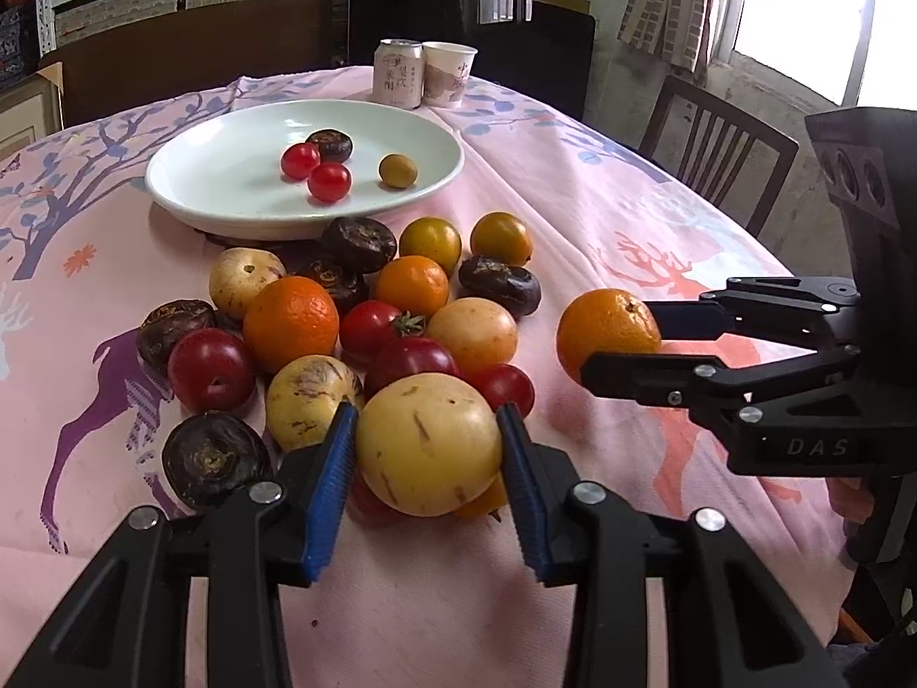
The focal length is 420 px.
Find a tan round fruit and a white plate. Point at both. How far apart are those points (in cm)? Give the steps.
Tan round fruit: pixel (430, 451), depth ≈ 9.8 cm
White plate: pixel (215, 176), depth ≈ 30.5 cm
Offset across the image ≈ 23.1 cm
Depth offset = 30.5 − 9.8 = 20.7 cm
Total distance = √(offset across the image² + depth offset²) = √(23.1² + 20.7²) = 31.0 cm
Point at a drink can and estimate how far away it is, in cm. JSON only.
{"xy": [399, 59], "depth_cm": 44.0}
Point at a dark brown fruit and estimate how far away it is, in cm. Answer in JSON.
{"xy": [212, 454], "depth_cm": 13.2}
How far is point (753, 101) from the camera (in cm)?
93.6
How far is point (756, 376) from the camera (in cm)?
9.8
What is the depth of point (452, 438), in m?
0.100
